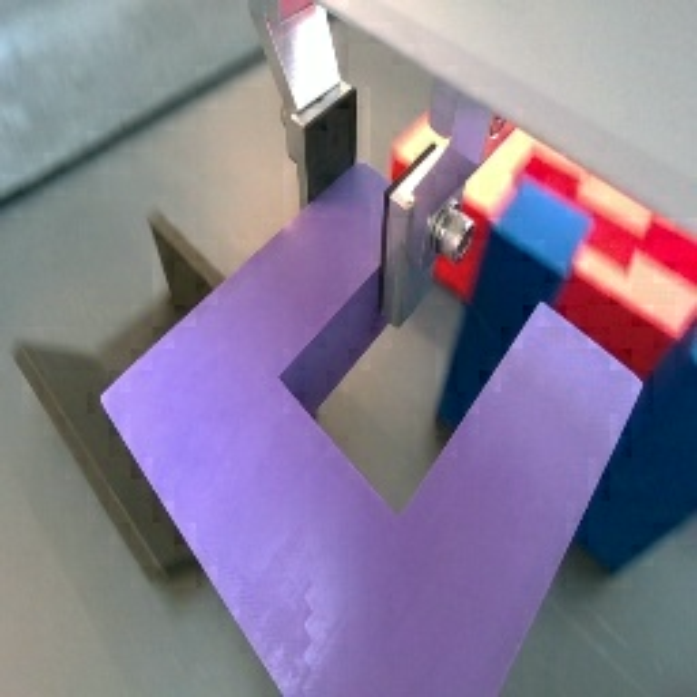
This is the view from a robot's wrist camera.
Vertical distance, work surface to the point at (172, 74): 0.018 m
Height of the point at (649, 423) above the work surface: 0.074 m
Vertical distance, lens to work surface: 0.198 m
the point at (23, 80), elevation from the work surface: 0.041 m
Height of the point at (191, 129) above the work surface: 0.000 m
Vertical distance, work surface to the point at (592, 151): 0.164 m
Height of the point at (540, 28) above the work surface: 0.173 m
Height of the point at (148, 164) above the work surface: 0.000 m
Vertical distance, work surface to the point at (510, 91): 0.165 m
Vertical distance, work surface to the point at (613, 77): 0.171 m
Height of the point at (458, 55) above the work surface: 0.166 m
